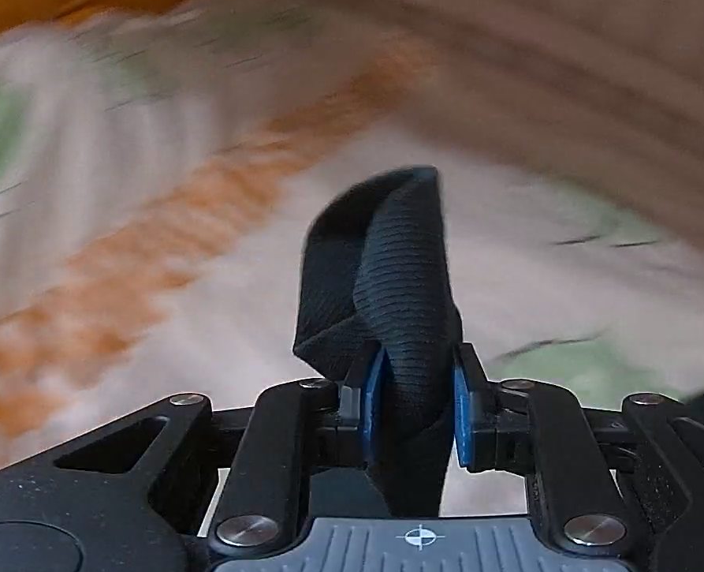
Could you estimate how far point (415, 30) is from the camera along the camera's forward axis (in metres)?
1.117

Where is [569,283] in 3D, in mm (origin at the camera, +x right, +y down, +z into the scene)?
(240, 0, 619)

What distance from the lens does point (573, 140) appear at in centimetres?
101.0

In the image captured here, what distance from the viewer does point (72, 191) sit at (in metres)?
0.483

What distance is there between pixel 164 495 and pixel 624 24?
119.6cm

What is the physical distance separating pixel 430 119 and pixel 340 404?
2.997ft

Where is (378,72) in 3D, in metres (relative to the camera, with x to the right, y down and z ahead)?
(0.045, -0.392, 1.029)

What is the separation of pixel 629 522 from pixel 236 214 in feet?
1.794

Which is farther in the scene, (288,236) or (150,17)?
(150,17)

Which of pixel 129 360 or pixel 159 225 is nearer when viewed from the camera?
pixel 129 360

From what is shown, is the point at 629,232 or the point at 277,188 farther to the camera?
the point at 629,232

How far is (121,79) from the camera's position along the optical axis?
605 millimetres

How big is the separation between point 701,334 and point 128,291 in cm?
61.2

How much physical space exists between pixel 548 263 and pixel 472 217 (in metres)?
0.116

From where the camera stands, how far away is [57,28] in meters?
0.606

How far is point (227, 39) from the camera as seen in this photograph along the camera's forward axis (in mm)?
808

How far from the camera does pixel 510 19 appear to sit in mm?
1033

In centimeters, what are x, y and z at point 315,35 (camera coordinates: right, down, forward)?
(-7.4, -45.3, 99.8)

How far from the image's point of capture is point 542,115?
1.060 m

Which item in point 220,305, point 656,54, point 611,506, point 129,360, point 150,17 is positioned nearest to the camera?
point 611,506

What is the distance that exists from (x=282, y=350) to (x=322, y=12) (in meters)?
0.851

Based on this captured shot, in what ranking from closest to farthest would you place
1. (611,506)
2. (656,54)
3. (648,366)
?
(611,506)
(648,366)
(656,54)

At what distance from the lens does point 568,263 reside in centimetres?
66.0
